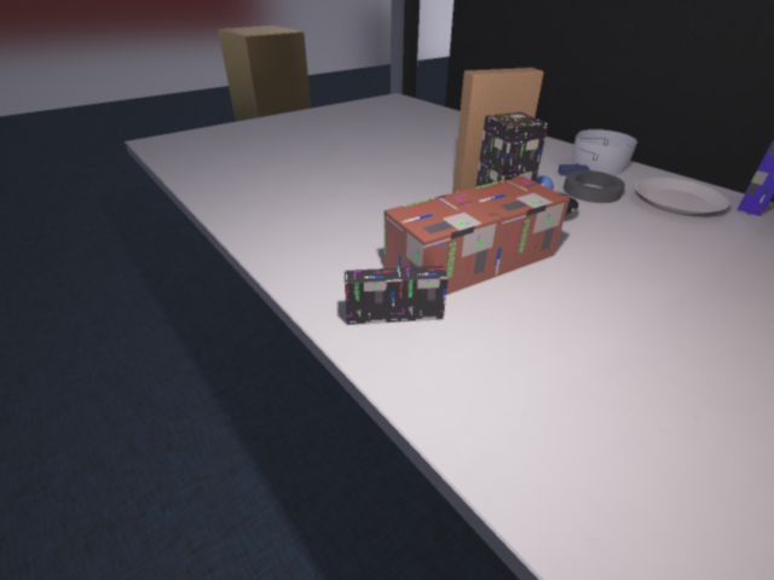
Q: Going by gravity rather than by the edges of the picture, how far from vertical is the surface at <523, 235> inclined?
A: around 0°
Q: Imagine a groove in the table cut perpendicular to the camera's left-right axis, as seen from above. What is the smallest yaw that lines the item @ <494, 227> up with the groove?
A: around 60°
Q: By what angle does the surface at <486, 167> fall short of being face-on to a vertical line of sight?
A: around 90°
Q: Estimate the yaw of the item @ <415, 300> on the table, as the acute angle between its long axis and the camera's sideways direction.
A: around 6°
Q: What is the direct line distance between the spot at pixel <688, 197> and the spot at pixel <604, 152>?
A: around 19.0 cm
